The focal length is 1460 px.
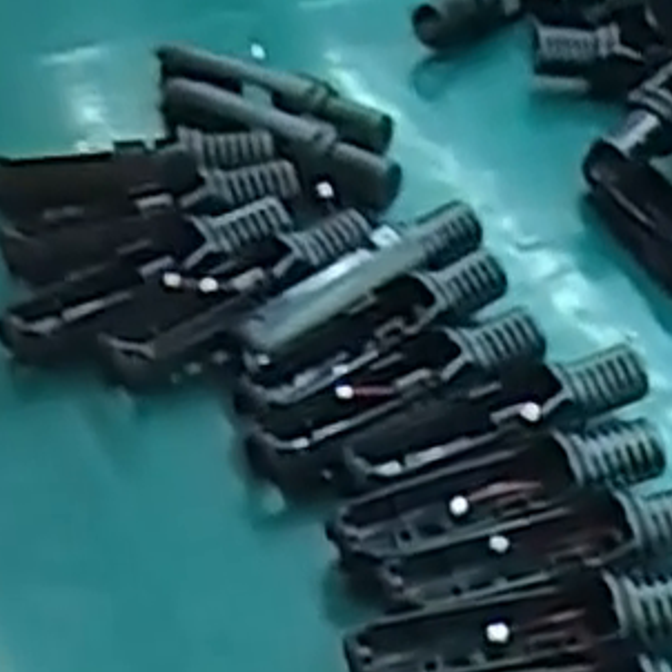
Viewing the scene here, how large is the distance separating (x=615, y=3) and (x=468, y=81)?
8.5 cm

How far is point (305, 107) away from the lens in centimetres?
65.8

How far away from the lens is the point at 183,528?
0.531 meters

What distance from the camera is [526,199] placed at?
0.665 m

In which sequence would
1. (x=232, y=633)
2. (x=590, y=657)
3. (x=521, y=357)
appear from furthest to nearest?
(x=521, y=357), (x=232, y=633), (x=590, y=657)

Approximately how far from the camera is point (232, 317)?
1.843ft

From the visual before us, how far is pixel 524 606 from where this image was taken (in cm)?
45.8

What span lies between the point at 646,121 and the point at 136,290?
0.759 feet

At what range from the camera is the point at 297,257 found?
1.908 feet

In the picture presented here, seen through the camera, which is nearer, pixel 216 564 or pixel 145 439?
pixel 216 564

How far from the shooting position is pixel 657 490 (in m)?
0.497

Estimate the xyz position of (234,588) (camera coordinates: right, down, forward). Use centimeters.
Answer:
(-3.5, 8.6, 49.9)

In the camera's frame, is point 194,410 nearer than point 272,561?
No

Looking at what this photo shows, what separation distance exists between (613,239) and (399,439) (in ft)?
0.559

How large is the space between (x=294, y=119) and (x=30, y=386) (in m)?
0.164

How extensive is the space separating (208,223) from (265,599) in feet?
0.562

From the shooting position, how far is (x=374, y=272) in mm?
580

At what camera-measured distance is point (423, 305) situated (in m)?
0.579

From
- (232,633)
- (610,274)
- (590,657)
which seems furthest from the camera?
(610,274)

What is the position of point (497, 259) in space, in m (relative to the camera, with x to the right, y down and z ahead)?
(0.065, -0.031, 0.593)

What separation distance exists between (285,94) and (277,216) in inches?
3.10

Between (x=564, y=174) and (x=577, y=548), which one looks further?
(x=564, y=174)

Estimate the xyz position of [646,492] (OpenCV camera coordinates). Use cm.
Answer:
(10.6, 5.3, 49.1)
